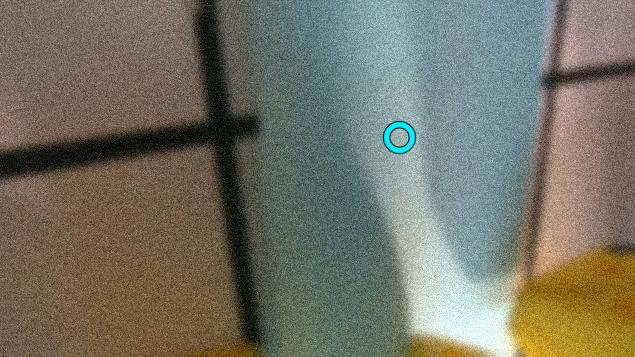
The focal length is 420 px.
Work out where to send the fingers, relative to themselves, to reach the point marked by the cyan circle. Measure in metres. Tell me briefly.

0.015 m right, 0.044 m up and 0.021 m forward.

